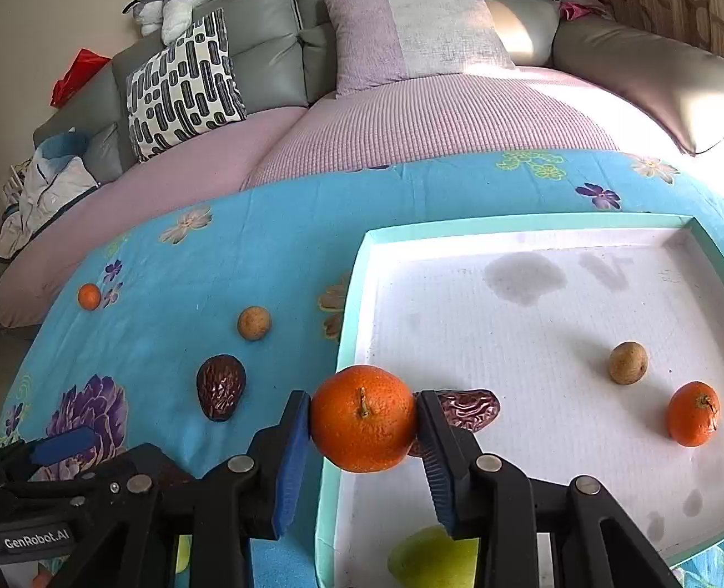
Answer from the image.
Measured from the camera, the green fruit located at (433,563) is 10 cm away.
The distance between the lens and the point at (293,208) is 36 cm.
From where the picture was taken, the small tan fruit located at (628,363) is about 14 cm away.
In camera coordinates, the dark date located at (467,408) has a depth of 15 cm.
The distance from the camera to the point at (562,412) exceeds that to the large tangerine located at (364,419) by 5 cm.
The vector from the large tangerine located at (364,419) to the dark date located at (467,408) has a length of 7 cm.
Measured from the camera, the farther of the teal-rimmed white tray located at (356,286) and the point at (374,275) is the point at (374,275).
